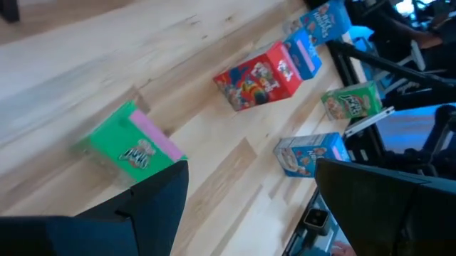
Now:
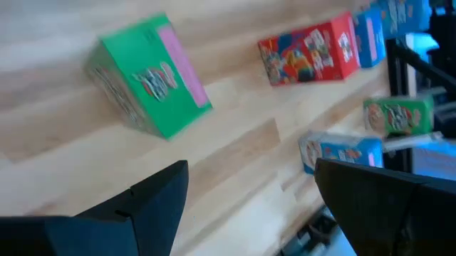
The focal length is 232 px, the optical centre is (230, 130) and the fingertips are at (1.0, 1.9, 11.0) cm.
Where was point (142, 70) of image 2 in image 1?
[126, 151]
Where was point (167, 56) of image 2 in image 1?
[141, 134]
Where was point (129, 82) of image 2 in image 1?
[118, 164]
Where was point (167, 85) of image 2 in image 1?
[147, 155]
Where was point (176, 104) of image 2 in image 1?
[157, 167]
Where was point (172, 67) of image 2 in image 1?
[147, 140]
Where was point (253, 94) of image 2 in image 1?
[221, 122]
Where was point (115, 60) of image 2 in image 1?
[103, 151]
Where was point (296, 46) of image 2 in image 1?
[246, 77]
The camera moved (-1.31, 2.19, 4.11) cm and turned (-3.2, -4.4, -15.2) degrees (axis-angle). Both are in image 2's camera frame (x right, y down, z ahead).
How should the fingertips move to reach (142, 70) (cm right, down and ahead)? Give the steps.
In image 1: (126, 151)
Lens distortion: small
Corrected for the turn = (126, 151) rotated by (3.2, 4.4, 15.2) degrees = (146, 113)
Disparity in y = 113 - 70 = 43 px
Pixels from centre = 113 - 130 = -17 px
Depth = (focal length * move down - pixels from centre * move ahead) / disparity = (232 * 2.19 - (-17) * 4.11) / 43 = (508.08 - (-69.87)) / 43 = 577.95 / 43 = 13.4 cm
Right of the camera = (x - centre x) * depth / focal length = (142 - 230) * 13.4 / 232 = -5.1 cm
Down from the camera = (y - centre y) * depth / focal length = (70 - 130) * 13.4 / 232 = -3.5 cm
Offset = (right, down, depth) - fingertips = (-5.1, -3.5, 13.4) - (1.0, 1.9, 11.0) = (-6.1, -5.4, 2.4) cm
Would the fingertips close on that exact spot? no
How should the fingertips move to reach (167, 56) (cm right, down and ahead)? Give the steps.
In image 1: (141, 134)
Lens distortion: small
Corrected for the turn = (141, 134) rotated by (3.2, 4.4, 15.2) degrees = (164, 101)
Disparity in y = 101 - 56 = 45 px
Pixels from centre = 101 - 130 = -29 px
Depth = (focal length * move down - pixels from centre * move ahead) / disparity = (232 * 2.19 - (-29) * 4.11) / 45 = (508.08 - (-119.19)) / 45 = 627.27 / 45 = 13.9 cm
Right of the camera = (x - centre x) * depth / focal length = (167 - 230) * 13.9 / 232 = -3.8 cm
Down from the camera = (y - centre y) * depth / focal length = (56 - 130) * 13.9 / 232 = -4.4 cm
Offset = (right, down, depth) - fingertips = (-3.8, -4.4, 13.9) - (1.0, 1.9, 11.0) = (-4.8, -6.3, 2.9) cm
Would the fingertips close on that exact spot? no
